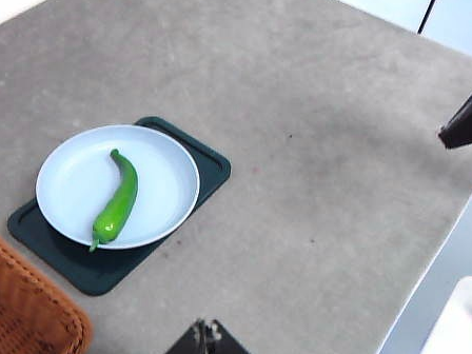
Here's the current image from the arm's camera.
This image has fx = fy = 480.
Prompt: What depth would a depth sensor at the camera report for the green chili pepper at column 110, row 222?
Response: 0.562 m.

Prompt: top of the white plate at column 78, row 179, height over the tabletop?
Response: Its top is 0.017 m up.

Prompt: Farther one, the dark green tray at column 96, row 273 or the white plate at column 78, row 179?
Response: The white plate lies farther out.

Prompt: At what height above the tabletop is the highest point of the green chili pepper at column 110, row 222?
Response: Its top is 0.034 m up.

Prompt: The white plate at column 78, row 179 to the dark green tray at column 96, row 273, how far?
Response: My estimate is 0.152 m.

